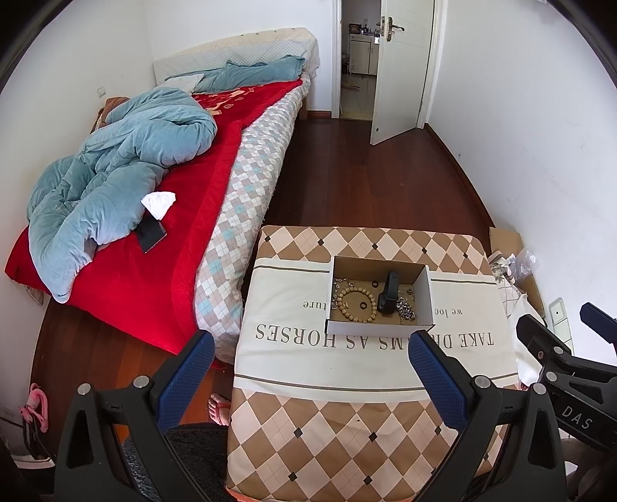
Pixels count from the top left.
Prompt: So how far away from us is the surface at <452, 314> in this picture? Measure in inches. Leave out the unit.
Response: 16.4

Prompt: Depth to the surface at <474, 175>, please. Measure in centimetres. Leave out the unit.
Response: 123.7

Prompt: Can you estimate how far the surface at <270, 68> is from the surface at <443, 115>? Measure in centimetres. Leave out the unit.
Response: 148.2

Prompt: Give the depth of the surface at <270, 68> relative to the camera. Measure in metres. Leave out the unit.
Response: 1.334

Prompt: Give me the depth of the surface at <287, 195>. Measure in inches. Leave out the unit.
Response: 51.4

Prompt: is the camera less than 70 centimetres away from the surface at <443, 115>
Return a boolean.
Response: false

